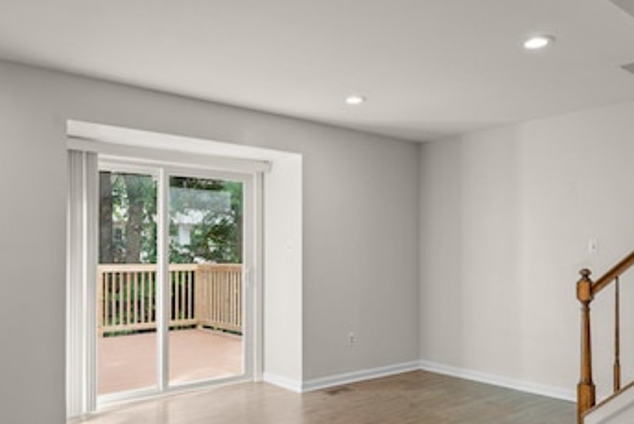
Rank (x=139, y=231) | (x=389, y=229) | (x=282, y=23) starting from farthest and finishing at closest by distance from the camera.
(x=389, y=229) > (x=139, y=231) > (x=282, y=23)

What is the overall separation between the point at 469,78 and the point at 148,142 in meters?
2.37

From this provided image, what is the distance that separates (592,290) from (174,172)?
3.30 meters

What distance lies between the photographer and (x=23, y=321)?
3320 millimetres

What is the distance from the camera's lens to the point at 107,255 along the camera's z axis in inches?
172

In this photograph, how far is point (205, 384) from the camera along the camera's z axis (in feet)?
15.8

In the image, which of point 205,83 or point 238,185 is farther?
point 238,185

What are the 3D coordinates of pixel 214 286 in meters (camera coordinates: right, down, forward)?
(-0.95, 0.70, 5.13)

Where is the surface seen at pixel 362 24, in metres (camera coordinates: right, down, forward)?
(0.22, -0.93, 2.91)

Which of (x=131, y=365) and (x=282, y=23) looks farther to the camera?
(x=131, y=365)

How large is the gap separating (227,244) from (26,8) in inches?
111

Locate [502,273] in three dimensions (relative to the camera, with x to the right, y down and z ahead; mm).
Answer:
(1675, 574, 5137)

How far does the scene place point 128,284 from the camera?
14.8 feet

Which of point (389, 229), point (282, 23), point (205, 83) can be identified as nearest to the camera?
point (282, 23)

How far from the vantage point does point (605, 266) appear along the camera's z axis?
14.6ft

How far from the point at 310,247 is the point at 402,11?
100 inches

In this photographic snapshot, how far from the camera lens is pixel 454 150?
5581 millimetres

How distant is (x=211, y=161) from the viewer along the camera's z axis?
16.0 feet

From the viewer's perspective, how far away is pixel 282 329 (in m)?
5.00

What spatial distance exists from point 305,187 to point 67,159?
6.43 feet

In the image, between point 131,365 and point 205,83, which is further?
point 131,365

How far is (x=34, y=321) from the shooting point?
336 cm

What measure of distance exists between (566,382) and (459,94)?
2.51 m
